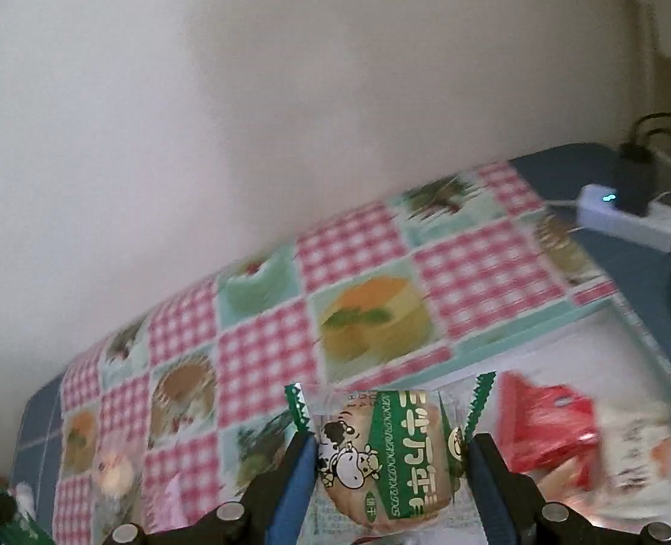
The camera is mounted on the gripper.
Prompt: nearer the camera? pixel 606,339 or pixel 476,279
Use a full sentence.
Response: In the depth comparison of pixel 606,339 and pixel 476,279, the closer one is pixel 606,339.

Prompt: depth of pixel 160,192 relative to pixel 444,359, how much more
Use a full sentence.
Response: The extra depth of pixel 160,192 over pixel 444,359 is 14.7 centimetres.

Prompt: Estimate how far from the lens pixel 633,466 is. Use a full sentence.
Response: From the viewpoint of this photo, pixel 633,466 is 15.7 centimetres away.

Prompt: What is the depth value of pixel 74,345? Use a full sentence.
Response: From the viewpoint of this photo, pixel 74,345 is 57.7 centimetres away.

Prompt: distance between pixel 444,359 and pixel 74,345? Use a full sentence.
Response: Pixel 444,359 and pixel 74,345 sit about 66.1 centimetres from each other.

Prompt: Estimate the distance from the camera to pixel 72,315. Use a full sentence.
Response: The camera is separated from pixel 72,315 by 53.6 centimetres.

Prompt: Give me the direct distance from pixel 633,466 to pixel 160,192. Use a full sentence.
Response: Pixel 160,192 lies at a distance from pixel 633,466 of about 56.1 centimetres.

